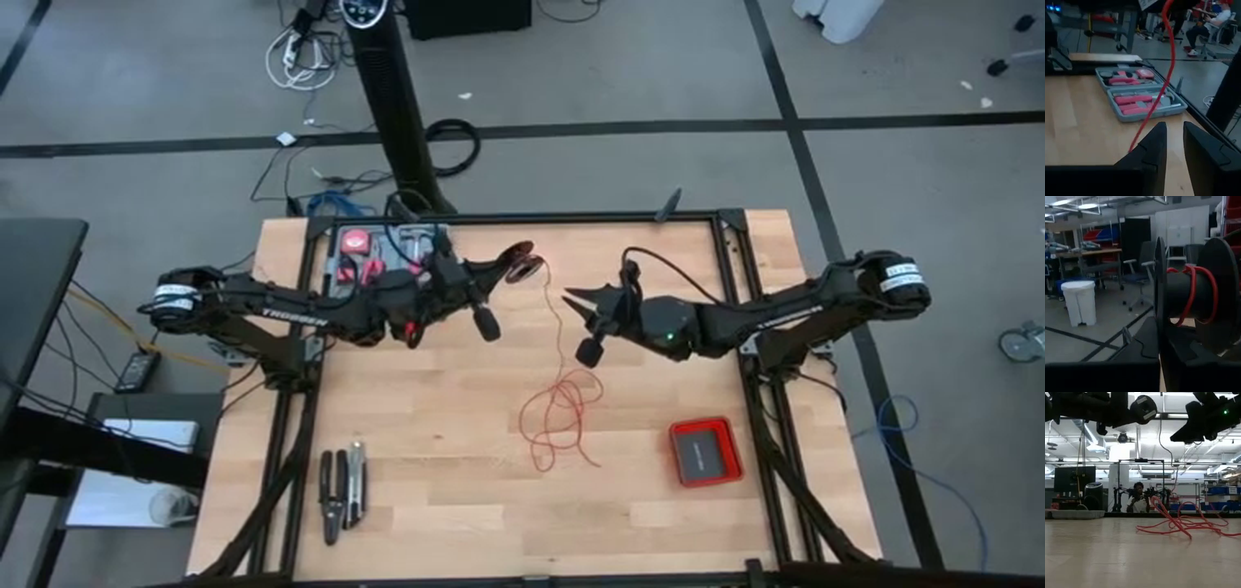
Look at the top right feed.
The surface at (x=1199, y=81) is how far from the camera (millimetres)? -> ~2705mm
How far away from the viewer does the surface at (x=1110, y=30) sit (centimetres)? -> ~291.0cm
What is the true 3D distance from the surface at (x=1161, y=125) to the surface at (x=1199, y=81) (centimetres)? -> ~276.9cm
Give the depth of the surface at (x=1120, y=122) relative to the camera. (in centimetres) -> ~42.1cm
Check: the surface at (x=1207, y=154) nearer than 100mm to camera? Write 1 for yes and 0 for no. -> 1
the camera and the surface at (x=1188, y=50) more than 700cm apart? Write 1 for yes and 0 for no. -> 0
